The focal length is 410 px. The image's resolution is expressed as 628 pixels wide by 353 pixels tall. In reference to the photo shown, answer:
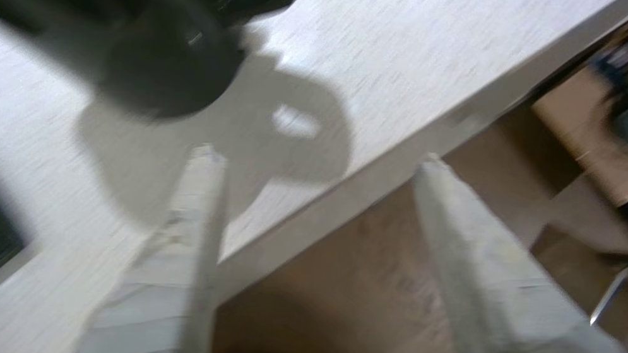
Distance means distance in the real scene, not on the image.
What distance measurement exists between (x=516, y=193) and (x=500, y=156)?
109 mm

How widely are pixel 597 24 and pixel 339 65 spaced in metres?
0.184

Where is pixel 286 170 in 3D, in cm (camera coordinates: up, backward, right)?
(0.4, -28.4, -2.0)

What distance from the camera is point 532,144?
3.792 ft

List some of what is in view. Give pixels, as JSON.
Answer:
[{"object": "kettle", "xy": [159, 52]}]

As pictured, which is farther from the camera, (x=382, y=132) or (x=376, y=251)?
(x=376, y=251)

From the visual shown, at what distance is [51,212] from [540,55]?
372mm

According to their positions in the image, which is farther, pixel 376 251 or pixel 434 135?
pixel 376 251

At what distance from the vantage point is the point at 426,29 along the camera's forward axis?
0.297 metres

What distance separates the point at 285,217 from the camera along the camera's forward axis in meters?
0.280

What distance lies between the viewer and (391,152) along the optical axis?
0.287 m

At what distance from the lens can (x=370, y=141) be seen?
285 millimetres

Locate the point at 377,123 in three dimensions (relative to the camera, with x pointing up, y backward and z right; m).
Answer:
(0.036, -0.287, 0.044)

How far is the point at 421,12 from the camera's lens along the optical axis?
0.299 metres

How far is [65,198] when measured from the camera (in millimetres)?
290

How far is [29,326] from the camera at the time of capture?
27.8 centimetres

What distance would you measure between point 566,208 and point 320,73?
1.098 meters

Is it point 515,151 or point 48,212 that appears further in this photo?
point 515,151
